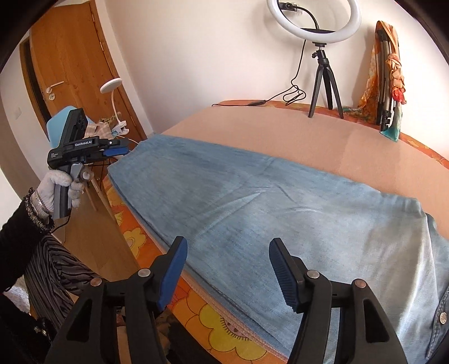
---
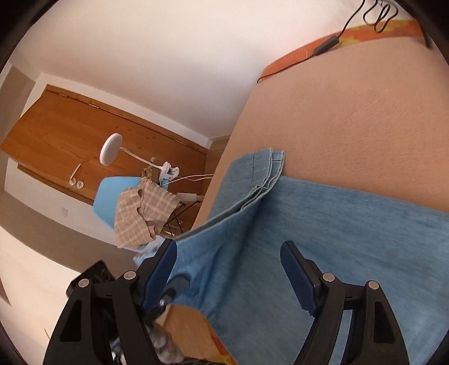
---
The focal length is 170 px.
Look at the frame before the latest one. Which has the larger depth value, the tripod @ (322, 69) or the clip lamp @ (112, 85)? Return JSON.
{"estimate": "clip lamp"}

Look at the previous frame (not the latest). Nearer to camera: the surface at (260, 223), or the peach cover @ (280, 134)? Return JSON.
{"estimate": "surface at (260, 223)"}

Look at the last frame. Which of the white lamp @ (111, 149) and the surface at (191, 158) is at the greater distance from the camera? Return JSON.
{"estimate": "surface at (191, 158)"}

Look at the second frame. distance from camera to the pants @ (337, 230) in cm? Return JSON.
{"estimate_cm": 13.2}

